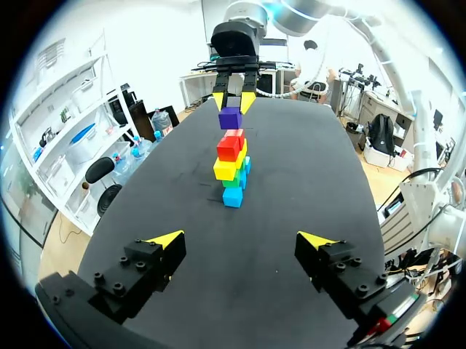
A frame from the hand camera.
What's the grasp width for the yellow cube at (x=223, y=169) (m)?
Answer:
0.035 metres.
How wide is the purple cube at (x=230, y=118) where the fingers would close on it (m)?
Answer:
0.036 metres.
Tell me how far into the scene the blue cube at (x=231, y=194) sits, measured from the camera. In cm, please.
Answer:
28.4 centimetres.
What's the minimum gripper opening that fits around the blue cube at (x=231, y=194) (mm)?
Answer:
35 millimetres.
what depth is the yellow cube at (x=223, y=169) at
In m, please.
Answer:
0.252 metres.
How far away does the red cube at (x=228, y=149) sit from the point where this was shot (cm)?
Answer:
24.1 centimetres.
